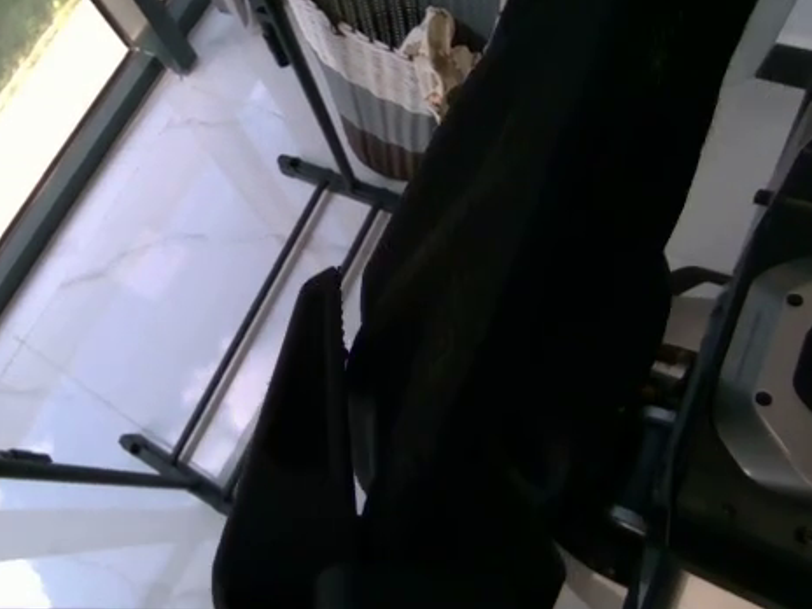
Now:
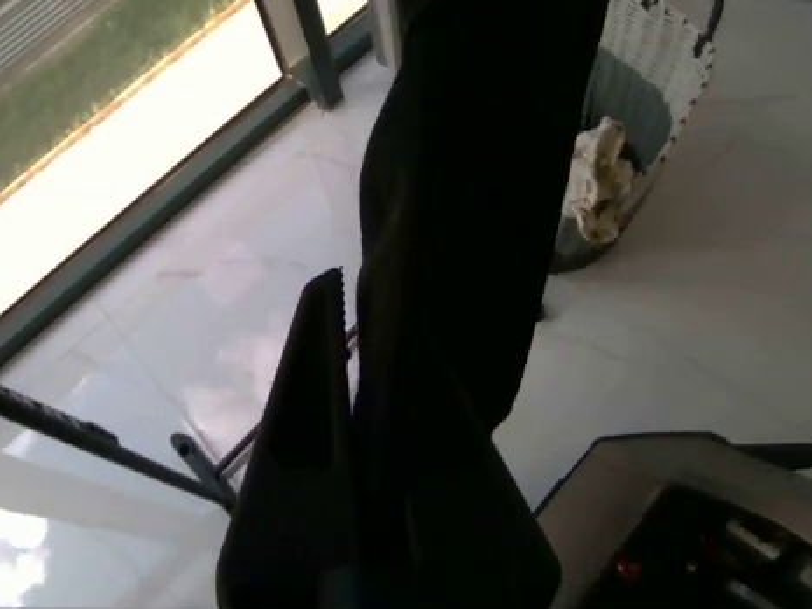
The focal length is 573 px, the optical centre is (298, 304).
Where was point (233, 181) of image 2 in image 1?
[113, 170]
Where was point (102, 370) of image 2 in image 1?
[34, 396]
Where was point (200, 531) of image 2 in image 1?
[182, 523]
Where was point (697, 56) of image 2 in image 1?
out of view
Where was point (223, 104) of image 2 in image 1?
[78, 94]
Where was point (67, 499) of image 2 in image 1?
[36, 532]
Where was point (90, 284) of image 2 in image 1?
out of view
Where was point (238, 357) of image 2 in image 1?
[167, 344]
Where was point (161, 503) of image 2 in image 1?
[131, 506]
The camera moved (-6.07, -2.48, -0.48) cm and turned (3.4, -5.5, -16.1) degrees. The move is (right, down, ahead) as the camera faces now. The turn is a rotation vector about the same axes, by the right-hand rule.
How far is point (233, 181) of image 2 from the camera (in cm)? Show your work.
In image 1: (113, 170)
Lens distortion: small
Corrected for the turn = (113, 170) rotated by (-3.4, 5.5, 16.1) degrees = (211, 171)
Parallax in x = 211 - 233 = -22 px
Pixels from centre = 211 - 298 = -87 px
Depth = (focal length · move right - pixels from centre · move ahead) / parallax = (573 · (-6.07) - (-87) · (-0.48)) / (-22) = (-3478.11 - 41.76) / (-22) = -3519.87 / (-22) = 160.0 cm
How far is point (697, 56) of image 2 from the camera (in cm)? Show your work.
In image 1: out of view, so can't triangulate
Depth by eye ≈ 85.4 cm
